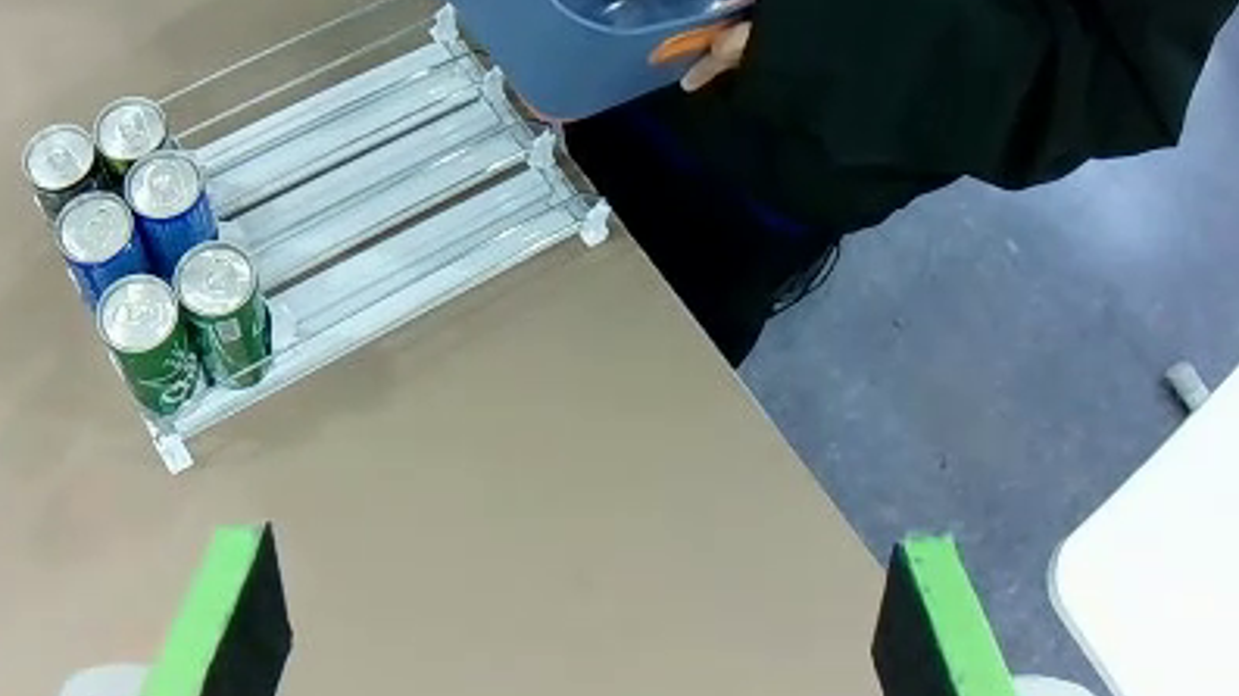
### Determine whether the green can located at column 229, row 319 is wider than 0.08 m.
No.

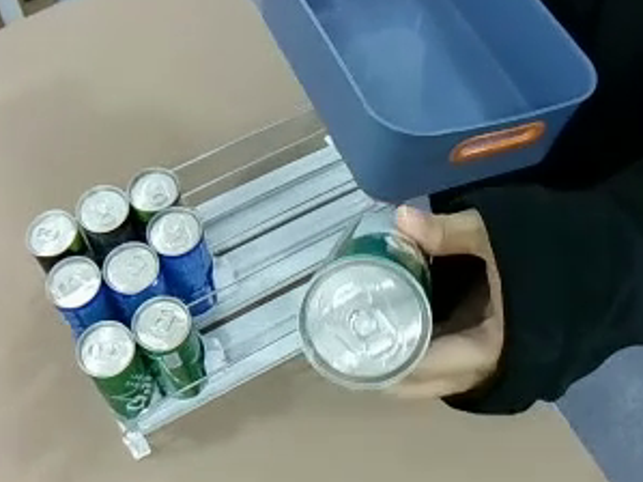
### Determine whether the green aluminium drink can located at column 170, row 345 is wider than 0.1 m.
No.

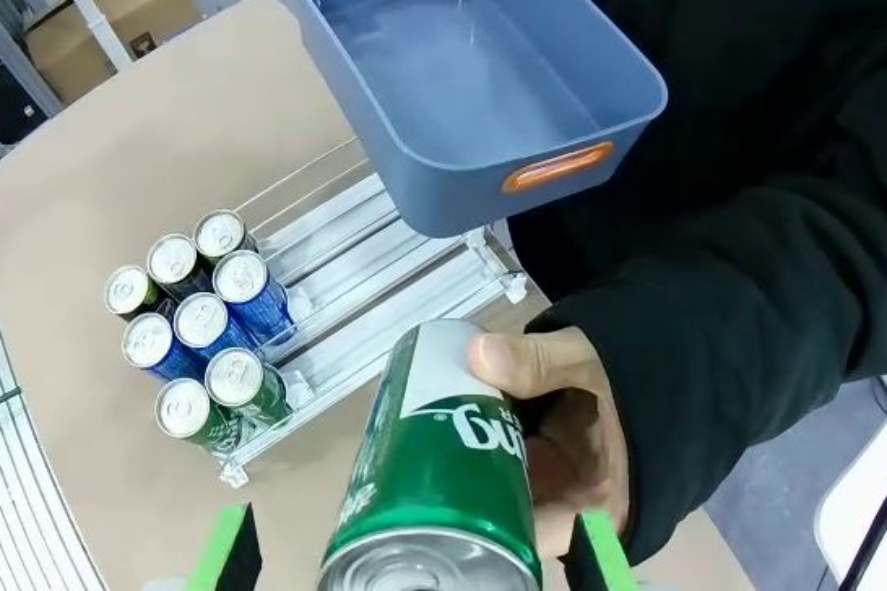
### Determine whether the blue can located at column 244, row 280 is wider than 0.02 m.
Yes.

